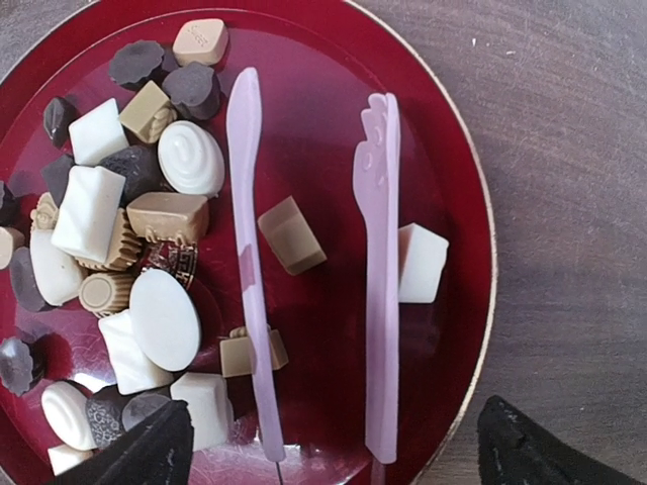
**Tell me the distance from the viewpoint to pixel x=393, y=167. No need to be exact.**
Somewhere near 10cm.

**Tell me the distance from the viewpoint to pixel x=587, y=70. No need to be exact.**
Somewhere near 16cm.

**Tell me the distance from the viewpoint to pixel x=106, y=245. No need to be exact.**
Somewhere near 12cm.

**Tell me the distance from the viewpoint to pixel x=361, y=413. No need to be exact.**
Somewhere near 13cm.

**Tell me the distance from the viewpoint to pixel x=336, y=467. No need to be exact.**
Somewhere near 12cm.

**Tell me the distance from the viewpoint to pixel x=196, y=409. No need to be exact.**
Somewhere near 10cm.

